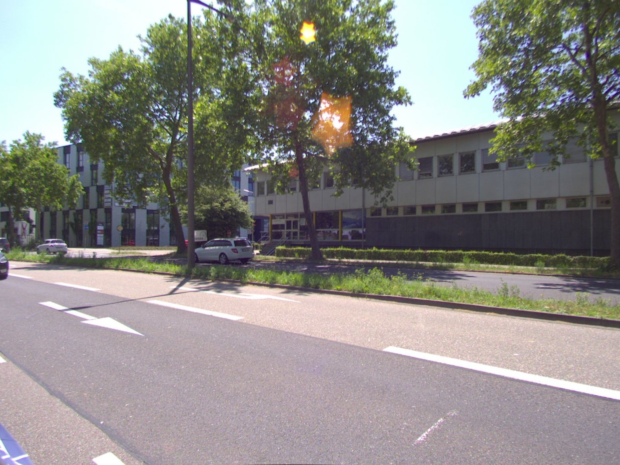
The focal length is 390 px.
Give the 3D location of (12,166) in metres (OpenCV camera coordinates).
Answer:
(-38.43, -8.27, 48.52)

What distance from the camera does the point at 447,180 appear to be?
27721 millimetres

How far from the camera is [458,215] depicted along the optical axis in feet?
90.9

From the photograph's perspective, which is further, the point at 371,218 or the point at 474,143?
the point at 371,218

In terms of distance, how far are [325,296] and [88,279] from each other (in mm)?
10071

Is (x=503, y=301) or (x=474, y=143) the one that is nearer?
(x=503, y=301)

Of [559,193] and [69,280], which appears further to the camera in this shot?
[559,193]

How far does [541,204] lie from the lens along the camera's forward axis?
27.1 m

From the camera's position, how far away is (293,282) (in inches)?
445

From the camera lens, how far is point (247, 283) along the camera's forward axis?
12193 millimetres

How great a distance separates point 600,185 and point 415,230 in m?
11.4

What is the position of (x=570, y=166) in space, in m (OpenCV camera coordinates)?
(15.18, -3.74, 23.11)

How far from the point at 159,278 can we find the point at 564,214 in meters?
23.0

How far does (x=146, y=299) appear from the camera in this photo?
9.47 metres

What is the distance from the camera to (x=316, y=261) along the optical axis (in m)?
22.1

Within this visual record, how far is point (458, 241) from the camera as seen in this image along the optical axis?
27.7 m

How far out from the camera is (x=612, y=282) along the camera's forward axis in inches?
496

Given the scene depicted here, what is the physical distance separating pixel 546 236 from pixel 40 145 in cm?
6554

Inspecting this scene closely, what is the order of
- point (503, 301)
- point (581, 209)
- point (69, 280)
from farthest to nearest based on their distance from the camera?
point (581, 209), point (69, 280), point (503, 301)

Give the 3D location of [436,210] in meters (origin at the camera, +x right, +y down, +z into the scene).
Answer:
(9.30, -1.54, 28.77)

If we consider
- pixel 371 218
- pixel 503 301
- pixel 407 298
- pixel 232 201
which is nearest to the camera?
pixel 503 301

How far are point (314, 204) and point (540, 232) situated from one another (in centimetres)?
1793

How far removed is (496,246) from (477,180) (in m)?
4.43
